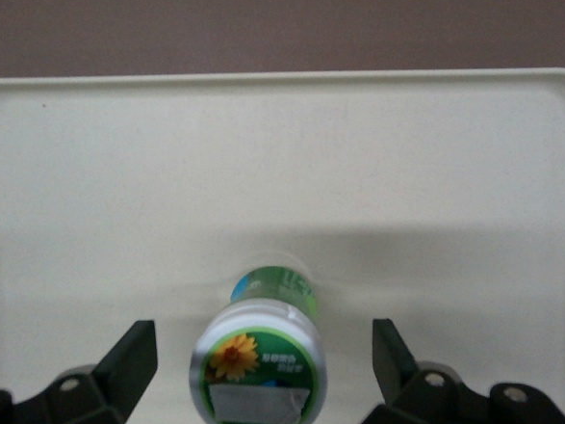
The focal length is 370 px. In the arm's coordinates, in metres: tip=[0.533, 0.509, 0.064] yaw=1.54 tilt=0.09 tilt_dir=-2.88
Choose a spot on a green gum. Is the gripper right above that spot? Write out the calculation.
Green gum: at (261, 358)
Going straight down, the gripper lands at: (266, 322)
Error right in the image ≈ -0.001 m
Error up in the image ≈ -0.009 m
Image right, in the arm's axes = (cos(yaw), sin(yaw)) = (cos(1.54), sin(1.54)) = (0.031, 1.000)
Image up, in the arm's axes = (-sin(yaw), cos(yaw)) = (-1.000, 0.031)
Move = error right × image right + error up × image up = -0.001 × (0.031, 1.000) + (-0.009) × (-1.000, 0.031) = (0.009, -0.001) m
Target = tip + move = (0.533, 0.509) + (0.009, -0.001) = (0.542, 0.508) m
Length of the move = √(0.009² + (-0.001)²) = 0.009 m
Lined up (within 0.02 m)? 0.009 < 0.02, so yes
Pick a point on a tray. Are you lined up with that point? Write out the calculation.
Tray: at (285, 156)
Going straight down, the gripper lands at: (266, 322)
Error right in the image ≈ 0.006 m
Error up in the image ≈ 0.073 m
Image right, in the arm's axes = (cos(yaw), sin(yaw)) = (cos(1.54), sin(1.54)) = (0.031, 1.000)
Image up, in the arm's axes = (-sin(yaw), cos(yaw)) = (-1.000, 0.031)
Move = error right × image right + error up × image up = 0.006 × (0.031, 1.000) + 0.073 × (-1.000, 0.031) = (-0.073, 0.008) m
Target = tip + move = (0.533, 0.509) + (-0.073, 0.008) = (0.460, 0.517) m
Length of the move = √((-0.073)² + 0.008²) = 0.073 m
Lined up (within 0.02 m)? 0.073 ≥ 0.02, so no
